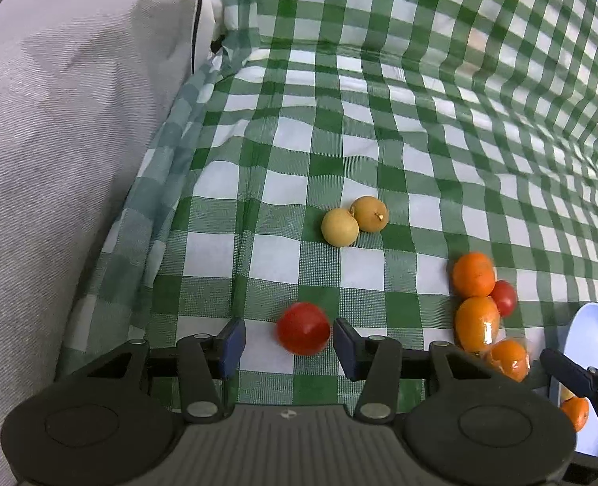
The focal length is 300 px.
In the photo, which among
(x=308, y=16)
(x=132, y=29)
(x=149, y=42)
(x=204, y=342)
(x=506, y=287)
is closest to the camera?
(x=204, y=342)

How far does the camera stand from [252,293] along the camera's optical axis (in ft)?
0.59

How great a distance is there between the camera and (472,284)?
0.19m

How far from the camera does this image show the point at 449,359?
8.1 cm

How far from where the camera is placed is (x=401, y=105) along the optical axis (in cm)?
30.0

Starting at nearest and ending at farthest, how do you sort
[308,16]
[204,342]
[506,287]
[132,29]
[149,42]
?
[204,342]
[132,29]
[149,42]
[506,287]
[308,16]

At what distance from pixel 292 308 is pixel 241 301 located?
0.113ft

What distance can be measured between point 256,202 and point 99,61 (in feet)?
0.48

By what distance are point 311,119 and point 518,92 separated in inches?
15.37

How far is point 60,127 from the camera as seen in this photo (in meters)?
0.10

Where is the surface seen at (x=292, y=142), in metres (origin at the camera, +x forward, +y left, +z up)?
(0.241, 0.005, 0.086)

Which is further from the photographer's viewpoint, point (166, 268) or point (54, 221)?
point (166, 268)

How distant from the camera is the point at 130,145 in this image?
6.56 inches

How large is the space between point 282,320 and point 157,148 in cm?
15.0

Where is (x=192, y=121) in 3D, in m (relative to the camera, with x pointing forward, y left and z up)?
(0.233, 0.094, 0.109)

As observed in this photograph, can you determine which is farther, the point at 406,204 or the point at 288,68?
the point at 288,68

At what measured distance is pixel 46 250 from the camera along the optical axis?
0.10 meters

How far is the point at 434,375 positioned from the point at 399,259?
142 mm

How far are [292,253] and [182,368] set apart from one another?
0.426 ft

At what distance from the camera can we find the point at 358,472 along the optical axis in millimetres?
40

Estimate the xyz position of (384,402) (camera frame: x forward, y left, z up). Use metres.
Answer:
(0.062, -0.021, -0.038)

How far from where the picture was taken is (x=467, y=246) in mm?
228
